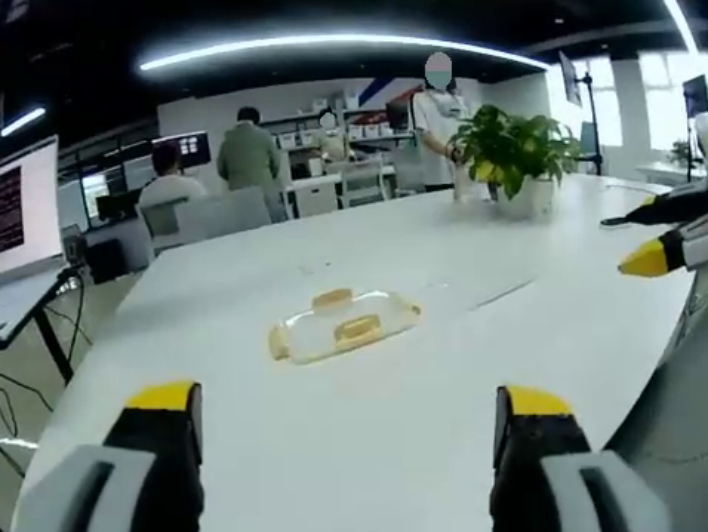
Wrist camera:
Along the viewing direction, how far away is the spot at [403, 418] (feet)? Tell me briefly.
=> In camera coordinates, the spot at [403, 418] has a depth of 0.8 feet.
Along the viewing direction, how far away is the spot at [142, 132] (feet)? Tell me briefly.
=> In camera coordinates, the spot at [142, 132] has a depth of 14.9 feet.
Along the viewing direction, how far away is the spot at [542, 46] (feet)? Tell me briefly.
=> In camera coordinates, the spot at [542, 46] has a depth of 12.8 feet.
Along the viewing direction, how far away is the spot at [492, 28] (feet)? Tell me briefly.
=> In camera coordinates, the spot at [492, 28] has a depth of 11.9 feet.
